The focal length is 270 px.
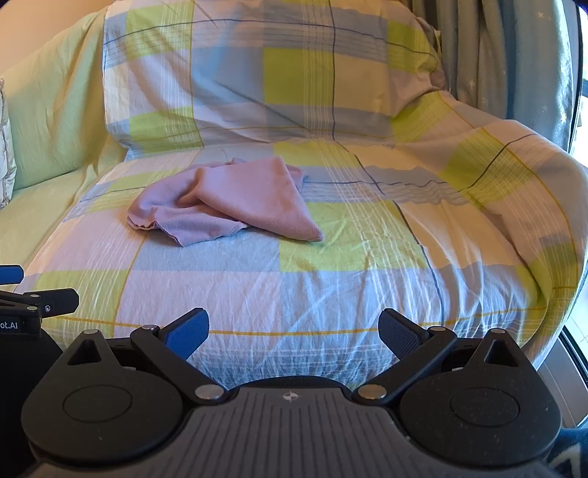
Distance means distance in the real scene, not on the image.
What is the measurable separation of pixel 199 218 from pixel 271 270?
106 mm

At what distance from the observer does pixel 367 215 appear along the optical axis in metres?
0.365

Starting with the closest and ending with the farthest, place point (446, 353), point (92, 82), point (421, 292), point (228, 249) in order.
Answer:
point (446, 353), point (421, 292), point (228, 249), point (92, 82)

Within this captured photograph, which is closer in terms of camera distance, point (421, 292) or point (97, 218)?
point (421, 292)

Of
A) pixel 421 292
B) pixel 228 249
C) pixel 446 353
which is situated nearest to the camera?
pixel 446 353

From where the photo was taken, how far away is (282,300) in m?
0.258

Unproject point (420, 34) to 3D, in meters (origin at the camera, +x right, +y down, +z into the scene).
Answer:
(0.351, -0.589, 0.520)

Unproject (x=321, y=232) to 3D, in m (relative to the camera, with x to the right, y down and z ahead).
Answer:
(0.032, -0.019, 0.302)

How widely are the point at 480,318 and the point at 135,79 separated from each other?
2.539 ft

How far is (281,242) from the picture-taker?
1.030ft

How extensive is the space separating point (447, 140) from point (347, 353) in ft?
1.561

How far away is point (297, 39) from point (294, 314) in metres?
0.606

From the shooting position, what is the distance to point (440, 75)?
56.0 centimetres

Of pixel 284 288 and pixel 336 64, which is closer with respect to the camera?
pixel 284 288

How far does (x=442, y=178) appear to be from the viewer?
0.477 metres

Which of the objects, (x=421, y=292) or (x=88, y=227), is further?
(x=88, y=227)

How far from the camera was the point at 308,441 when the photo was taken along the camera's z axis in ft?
0.139

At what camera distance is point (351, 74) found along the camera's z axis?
0.570 m

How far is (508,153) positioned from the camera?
1.111 feet

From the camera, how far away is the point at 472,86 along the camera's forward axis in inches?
18.41

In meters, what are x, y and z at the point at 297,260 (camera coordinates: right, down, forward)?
(0.005, 0.012, 0.294)

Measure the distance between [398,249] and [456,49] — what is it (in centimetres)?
64.7

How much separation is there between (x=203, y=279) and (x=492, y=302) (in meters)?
0.331
